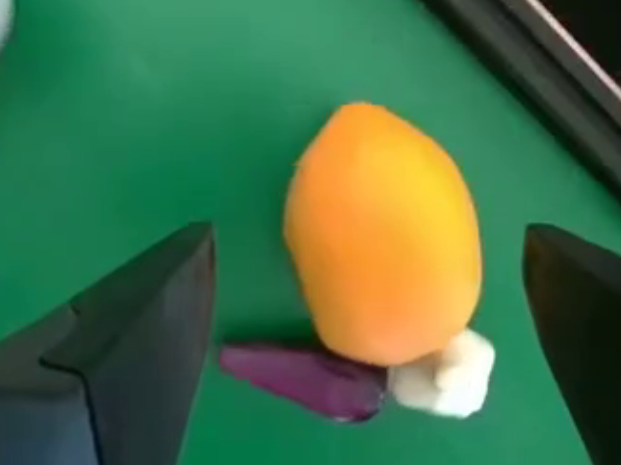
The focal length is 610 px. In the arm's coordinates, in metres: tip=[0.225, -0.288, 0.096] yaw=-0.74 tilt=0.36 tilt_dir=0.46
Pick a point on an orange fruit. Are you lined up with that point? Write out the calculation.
Orange fruit: pixel (381, 254)
Spot straight below the gripper: (328, 212)
Gap right in the picture: about 0.014 m
Gap up in the picture: about -0.011 m
Picture right, in the arm's axes = (cos(yaw), sin(yaw)) = (cos(-0.74), sin(-0.74)) = (0.738, -0.674)
Picture up, in the arm's axes = (-sin(yaw), cos(yaw)) = (0.674, 0.738)
Move = gap right * picture right + gap up * picture up = 0.014 * (0.738, -0.674) + (-0.011) * (0.674, 0.738) = (0.003, -0.018) m
Goal = tip + move = (0.225, -0.288) + (0.003, -0.018) = (0.228, -0.306) m
Length of the move = sqrt(0.003^2 + (-0.018)^2) = 0.018 m
Lined up (within 0.02 m)? 0.018 < 0.02, so yes
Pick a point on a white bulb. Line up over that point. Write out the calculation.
White bulb: pixel (442, 376)
Spot straight below the gripper: (328, 212)
Gap right in the picture: about 0.037 m
Gap up in the picture: about -0.051 m
Picture right, in the arm's axes = (cos(yaw), sin(yaw)) = (cos(-0.74), sin(-0.74)) = (0.738, -0.674)
Picture up, in the arm's axes = (-sin(yaw), cos(yaw)) = (0.674, 0.738)
Move = gap right * picture right + gap up * picture up = 0.037 * (0.738, -0.674) + (-0.051) * (0.674, 0.738) = (-0.007, -0.063) m
Goal = tip + move = (0.225, -0.288) + (-0.007, -0.063) = (0.218, -0.351) m
Length of the move = sqrt((-0.007)^2 + (-0.063)^2) = 0.063 m
Lined up before the move (within 0.02 m)? 0.063 >= 0.02, so no
